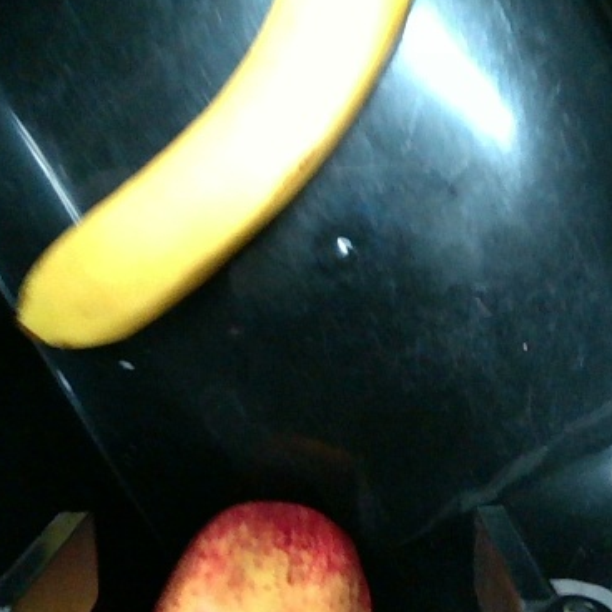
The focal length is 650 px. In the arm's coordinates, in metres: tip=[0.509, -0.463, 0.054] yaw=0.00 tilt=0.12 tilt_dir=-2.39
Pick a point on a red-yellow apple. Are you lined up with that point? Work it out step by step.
Red-yellow apple: pixel (266, 592)
Going straight down, the gripper lands at: (314, 431)
Gap right in the image ~ -0.009 m
Gap up in the image ~ -0.028 m
Image right, in the arm's axes = (cos(yaw), sin(yaw)) = (cos(0.00), sin(0.00)) = (1.000, 0.000)
Image up, in the arm's axes = (-sin(yaw), cos(yaw)) = (0.000, 1.000)
Move = gap right * image right + gap up * image up = -0.009 * (1.000, 0.000) + (-0.028) * (0.000, 1.000) = (-0.009, -0.028) m
Goal = tip + move = (0.509, -0.463) + (-0.009, -0.028) = (0.500, -0.491) m
Distance to move = sqrt((-0.009)**2 + (-0.028)**2) = 0.029 m
Lined up (within 0.02 m)? 0.029 >= 0.02, so no
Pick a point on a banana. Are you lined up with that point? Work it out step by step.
Banana: pixel (163, 231)
Going straight down, the gripper lands at: (314, 431)
Gap right in the image ~ -0.038 m
Gap up in the image ~ 0.072 m
Image right, in the arm's axes = (cos(yaw), sin(yaw)) = (cos(0.00), sin(0.00)) = (1.000, 0.000)
Image up, in the arm's axes = (-sin(yaw), cos(yaw)) = (0.000, 1.000)
Move = gap right * image right + gap up * image up = -0.038 * (1.000, 0.000) + 0.072 * (0.000, 1.000) = (-0.038, 0.072) m
Goal = tip + move = (0.509, -0.463) + (-0.038, 0.072) = (0.471, -0.391) m
Distance to move = sqrt((-0.038)**2 + 0.072**2) = 0.081 m
Lined up (within 0.02 m)? 0.081 >= 0.02, so no
